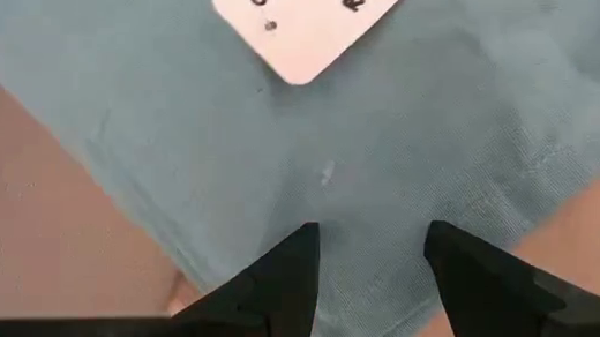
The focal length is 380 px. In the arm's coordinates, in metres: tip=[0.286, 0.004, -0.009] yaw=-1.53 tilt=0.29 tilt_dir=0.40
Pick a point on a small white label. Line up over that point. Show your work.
Small white label: pixel (299, 6)
Spot straight below the gripper: (374, 234)
Offset right in the picture ~ -0.021 m
Offset up in the picture ~ 0.064 m
Picture right, in the arm's axes = (cos(yaw), sin(yaw)) = (cos(-1.53), sin(-1.53)) = (0.041, -0.999)
Picture up, in the arm's axes = (-sin(yaw), cos(yaw)) = (0.999, 0.041)
Move = offset right * picture right + offset up * picture up = -0.021 * (0.041, -0.999) + 0.064 * (0.999, 0.041) = (0.063, 0.024) m
Target = tip + move = (0.286, 0.004) + (0.063, 0.024) = (0.349, 0.028) m
Length of the move = sqrt(0.063**2 + 0.024**2) = 0.067 m
Lined up already (within 0.02 m)? 0.067 >= 0.02, so no
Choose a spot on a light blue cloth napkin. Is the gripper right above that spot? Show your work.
Light blue cloth napkin: pixel (533, 58)
Spot straight below the gripper: (374, 234)
Offset right in the picture ~ 0.042 m
Offset up in the picture ~ 0.049 m
Picture right, in the arm's axes = (cos(yaw), sin(yaw)) = (cos(-1.53), sin(-1.53)) = (0.041, -0.999)
Picture up, in the arm's axes = (-sin(yaw), cos(yaw)) = (0.999, 0.041)
Move = offset right * picture right + offset up * picture up = 0.042 * (0.041, -0.999) + 0.049 * (0.999, 0.041) = (0.051, -0.040) m
Target = tip + move = (0.286, 0.004) + (0.051, -0.040) = (0.337, -0.036) m
Length of the move = sqrt(0.051**2 + (-0.040)**2) = 0.065 m
Lined up (within 0.02 m)? 0.065 >= 0.02, so no
